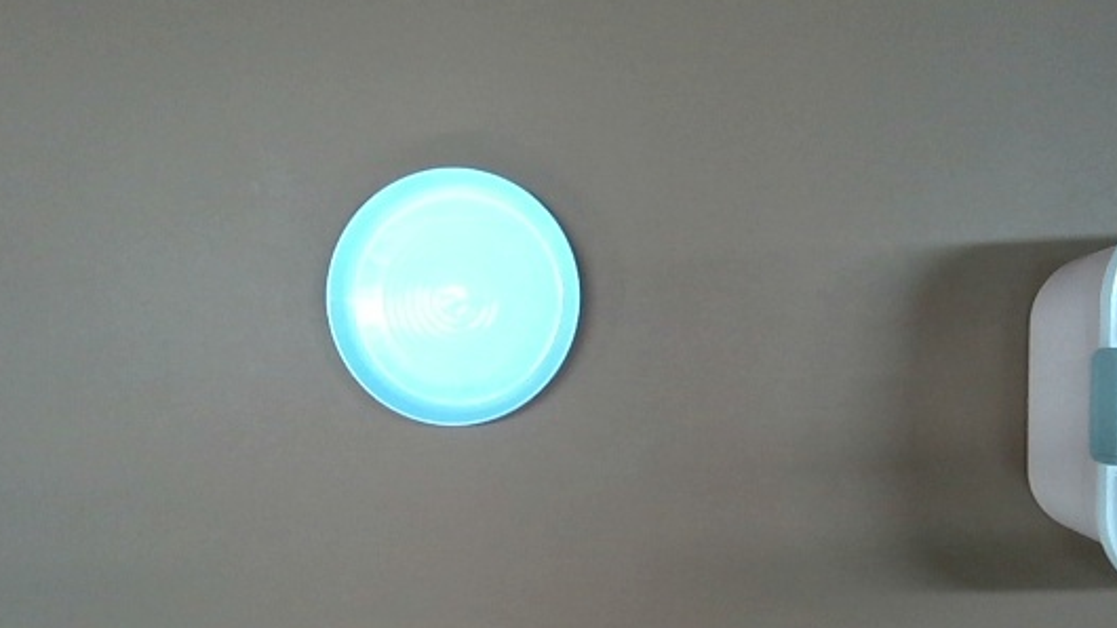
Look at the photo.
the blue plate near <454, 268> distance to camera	0.61m.
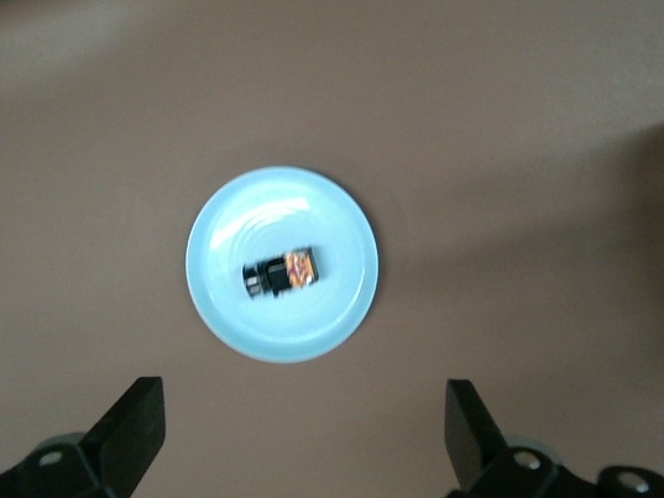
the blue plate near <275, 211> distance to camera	0.47m.
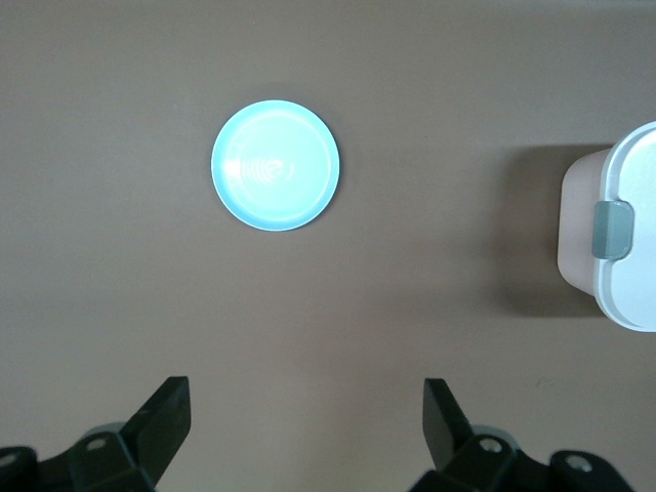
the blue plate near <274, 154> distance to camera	0.58m.
